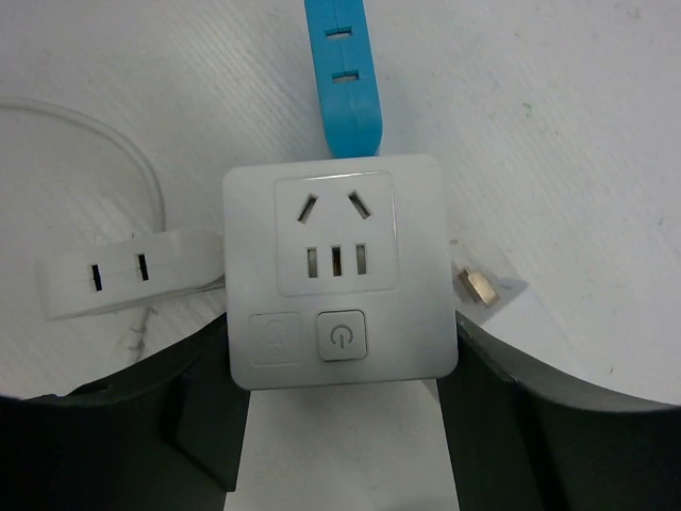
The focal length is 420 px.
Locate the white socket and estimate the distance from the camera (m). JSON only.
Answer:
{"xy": [338, 244], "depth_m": 0.106}

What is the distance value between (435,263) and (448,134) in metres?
0.100

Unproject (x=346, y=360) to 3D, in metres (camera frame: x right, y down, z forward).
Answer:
(-0.001, 0.024, 0.104)

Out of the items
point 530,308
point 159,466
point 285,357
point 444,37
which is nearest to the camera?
point 159,466

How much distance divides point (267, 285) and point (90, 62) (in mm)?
137

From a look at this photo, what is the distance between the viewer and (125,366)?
0.578 ft

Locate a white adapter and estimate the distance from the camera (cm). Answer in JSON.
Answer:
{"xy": [128, 279], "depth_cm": 10.9}

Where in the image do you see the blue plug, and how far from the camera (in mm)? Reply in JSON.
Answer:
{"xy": [344, 85], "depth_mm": 112}

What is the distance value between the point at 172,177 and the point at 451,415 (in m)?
0.141

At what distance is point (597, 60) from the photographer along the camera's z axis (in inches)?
7.50

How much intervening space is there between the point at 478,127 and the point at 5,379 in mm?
229

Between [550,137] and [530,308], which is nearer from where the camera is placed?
[530,308]

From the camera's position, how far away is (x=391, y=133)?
183 mm

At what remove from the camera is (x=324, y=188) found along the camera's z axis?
0.107 meters

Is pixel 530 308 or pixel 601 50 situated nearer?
pixel 530 308

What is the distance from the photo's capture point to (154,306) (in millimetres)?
176

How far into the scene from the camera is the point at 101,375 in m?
0.176

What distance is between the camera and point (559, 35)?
188 millimetres

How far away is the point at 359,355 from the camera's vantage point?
0.103 m

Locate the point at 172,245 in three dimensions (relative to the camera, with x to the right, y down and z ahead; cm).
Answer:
(-4.6, -0.4, 11.0)
